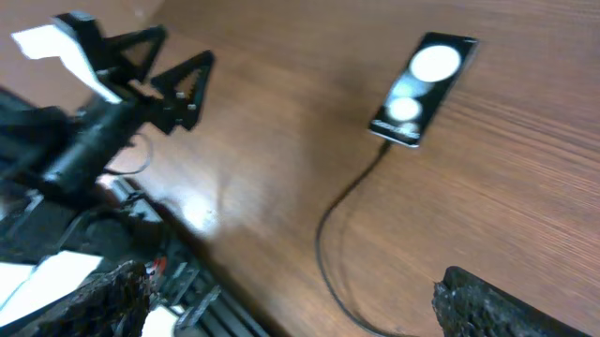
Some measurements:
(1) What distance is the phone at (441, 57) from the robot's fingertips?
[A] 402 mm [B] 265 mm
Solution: [A] 402 mm
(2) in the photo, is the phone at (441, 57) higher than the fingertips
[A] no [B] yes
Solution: [B] yes
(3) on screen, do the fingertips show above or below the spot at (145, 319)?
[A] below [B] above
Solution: [B] above
